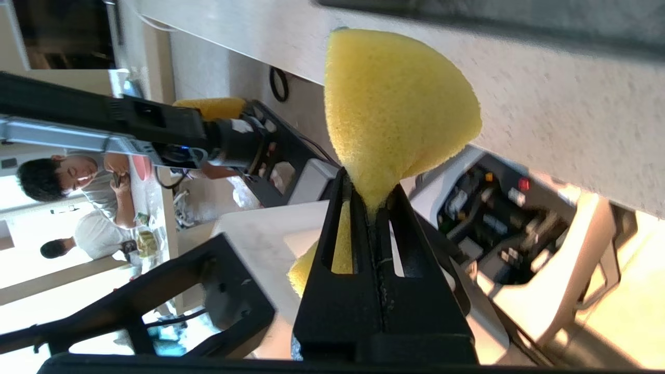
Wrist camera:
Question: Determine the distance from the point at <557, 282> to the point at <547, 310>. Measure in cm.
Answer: 9.9 centimeters

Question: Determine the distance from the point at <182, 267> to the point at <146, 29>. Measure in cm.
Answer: 108.9 centimeters

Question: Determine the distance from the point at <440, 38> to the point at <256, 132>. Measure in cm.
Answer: 37.5 centimeters

